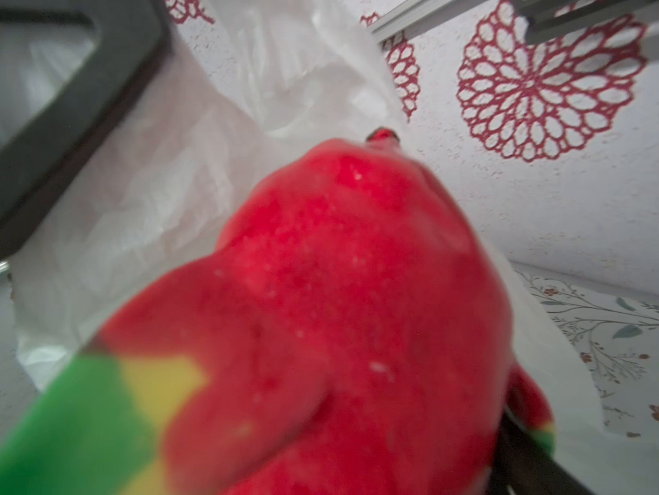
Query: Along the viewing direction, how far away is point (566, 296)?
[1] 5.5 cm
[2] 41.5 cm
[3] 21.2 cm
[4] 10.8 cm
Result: 2
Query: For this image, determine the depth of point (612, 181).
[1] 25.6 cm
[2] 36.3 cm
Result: 2
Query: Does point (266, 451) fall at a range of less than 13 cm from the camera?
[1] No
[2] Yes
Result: 2
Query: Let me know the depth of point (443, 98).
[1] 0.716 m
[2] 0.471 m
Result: 2
